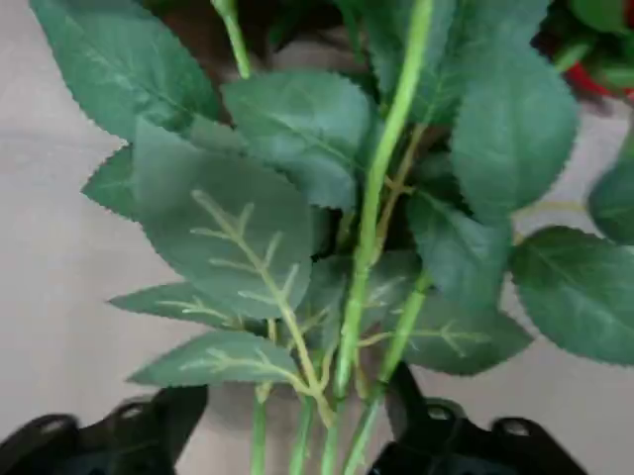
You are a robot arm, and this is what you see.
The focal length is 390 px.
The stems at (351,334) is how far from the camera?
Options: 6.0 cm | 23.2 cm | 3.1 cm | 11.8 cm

11.8 cm

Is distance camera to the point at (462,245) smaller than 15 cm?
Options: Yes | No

Yes

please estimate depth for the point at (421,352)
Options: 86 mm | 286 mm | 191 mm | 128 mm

128 mm

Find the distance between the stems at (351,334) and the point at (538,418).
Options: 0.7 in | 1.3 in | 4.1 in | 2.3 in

4.1 in

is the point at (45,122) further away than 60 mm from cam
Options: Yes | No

Yes

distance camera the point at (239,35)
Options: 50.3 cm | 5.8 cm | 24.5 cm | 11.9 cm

11.9 cm

